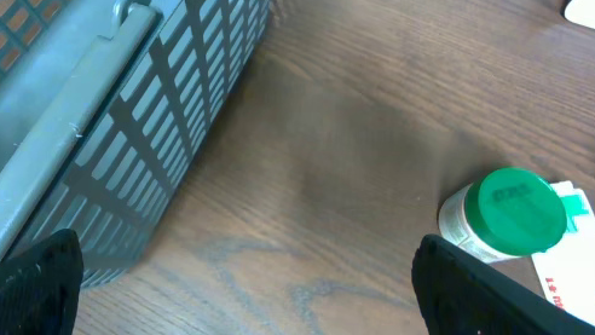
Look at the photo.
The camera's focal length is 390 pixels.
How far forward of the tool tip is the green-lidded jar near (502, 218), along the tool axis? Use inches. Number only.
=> 6.4
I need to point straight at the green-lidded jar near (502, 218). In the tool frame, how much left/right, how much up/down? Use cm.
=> 19.4 right and 12.7 down
